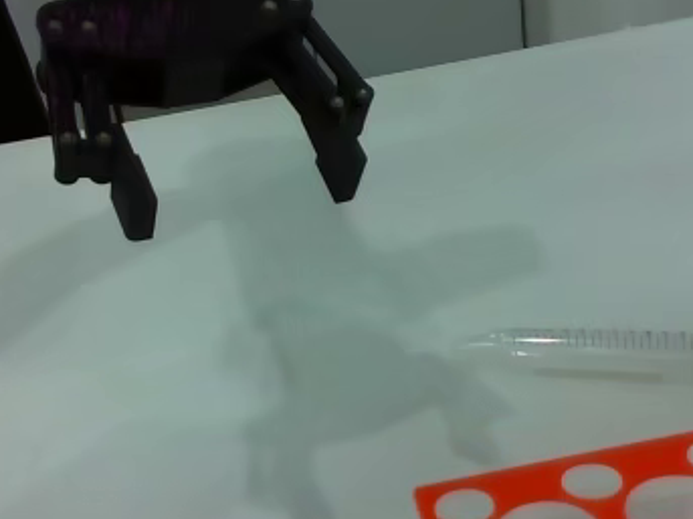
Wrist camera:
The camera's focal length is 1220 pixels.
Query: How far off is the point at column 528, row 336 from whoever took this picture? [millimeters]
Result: 528 millimeters
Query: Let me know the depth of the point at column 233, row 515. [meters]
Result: 0.44 meters
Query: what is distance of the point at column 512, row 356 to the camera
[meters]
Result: 0.52 meters
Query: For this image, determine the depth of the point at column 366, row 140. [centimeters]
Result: 72 centimeters
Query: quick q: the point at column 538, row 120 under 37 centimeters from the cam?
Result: Nope
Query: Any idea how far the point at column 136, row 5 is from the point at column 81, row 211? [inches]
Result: 12 inches
